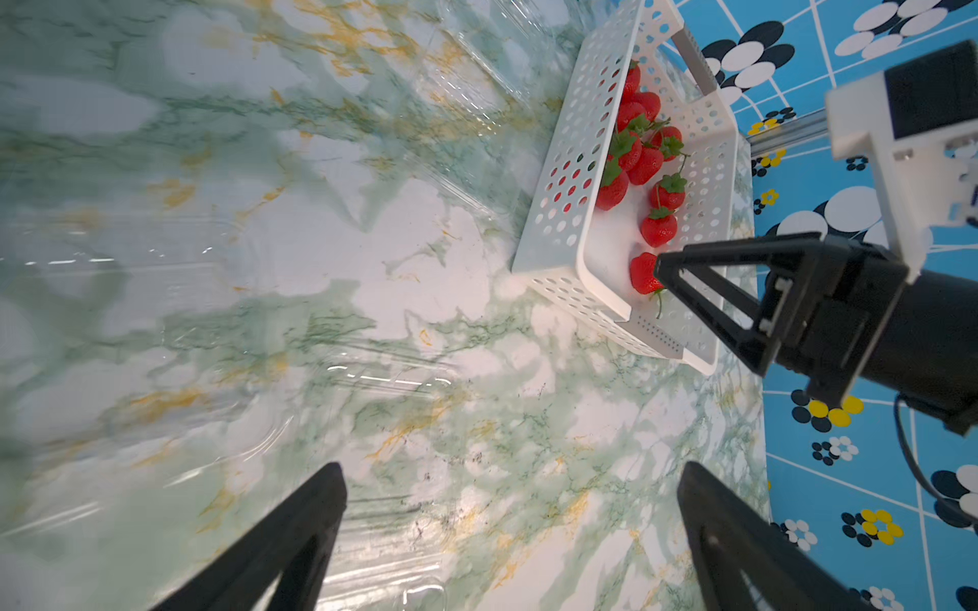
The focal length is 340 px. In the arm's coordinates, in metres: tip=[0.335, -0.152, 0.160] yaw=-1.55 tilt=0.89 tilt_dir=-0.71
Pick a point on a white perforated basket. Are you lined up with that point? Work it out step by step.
White perforated basket: at (578, 243)
Spot straight below the gripper: (353, 406)
Gap right in the image ≈ 0.109 m
Gap up in the image ≈ 0.095 m
Image right, in the arm's axes = (cos(yaw), sin(yaw)) = (cos(-1.55), sin(-1.55)) = (0.021, -1.000)
Image up, in the arm's axes = (-sin(yaw), cos(yaw)) = (1.000, 0.021)
Move = gap right × image right + gap up × image up = 0.109 × (0.021, -1.000) + 0.095 × (1.000, 0.021) = (0.097, -0.107) m
New position = tip + move = (0.335, -0.152) + (0.097, -0.107) = (0.432, -0.259) m
Length of the move = √(0.097² + (-0.107)²) = 0.144 m
Lined up (within 0.02 m)? 0.144 ≥ 0.02, so no
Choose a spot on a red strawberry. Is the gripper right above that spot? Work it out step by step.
Red strawberry: at (650, 162)
Spot straight below the gripper: (353, 406)
Gap right in the image ≈ 0.283 m
Gap up in the image ≈ 0.217 m
Image right, in the arm's axes = (cos(yaw), sin(yaw)) = (cos(-1.55), sin(-1.55)) = (0.021, -1.000)
Image up, in the arm's axes = (-sin(yaw), cos(yaw)) = (1.000, 0.021)
Move = gap right × image right + gap up × image up = 0.283 × (0.021, -1.000) + 0.217 × (1.000, 0.021) = (0.223, -0.278) m
New position = tip + move = (0.335, -0.152) + (0.223, -0.278) = (0.558, -0.430) m
Length of the move = √(0.223² + (-0.278)²) = 0.356 m
Lined up (within 0.02 m)? 0.356 ≥ 0.02, so no
